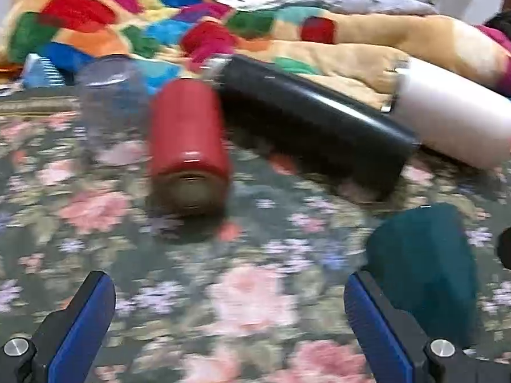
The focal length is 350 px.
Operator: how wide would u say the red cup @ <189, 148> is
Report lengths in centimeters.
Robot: 5.7 cm
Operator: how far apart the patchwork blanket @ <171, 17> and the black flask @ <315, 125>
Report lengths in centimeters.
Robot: 68.6 cm
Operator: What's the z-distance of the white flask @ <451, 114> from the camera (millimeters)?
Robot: 283 mm
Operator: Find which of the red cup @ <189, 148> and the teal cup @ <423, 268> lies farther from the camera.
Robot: the red cup
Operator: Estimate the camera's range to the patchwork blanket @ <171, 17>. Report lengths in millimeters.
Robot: 811 mm
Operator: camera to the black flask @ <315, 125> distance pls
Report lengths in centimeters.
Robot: 28.0 cm
